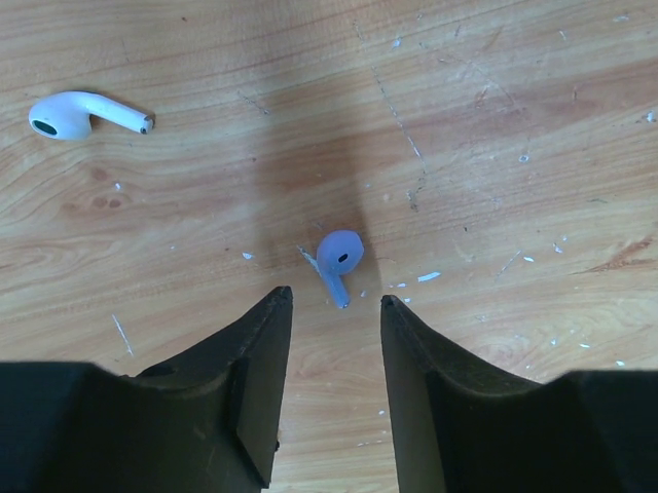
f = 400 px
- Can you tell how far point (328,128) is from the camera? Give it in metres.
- 0.130 metres
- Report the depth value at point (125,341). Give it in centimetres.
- 17.5 centimetres
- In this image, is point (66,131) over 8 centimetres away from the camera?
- Yep
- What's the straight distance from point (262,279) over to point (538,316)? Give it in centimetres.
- 11.3 centimetres
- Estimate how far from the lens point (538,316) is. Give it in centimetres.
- 16.4 centimetres
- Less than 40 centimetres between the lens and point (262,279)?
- Yep
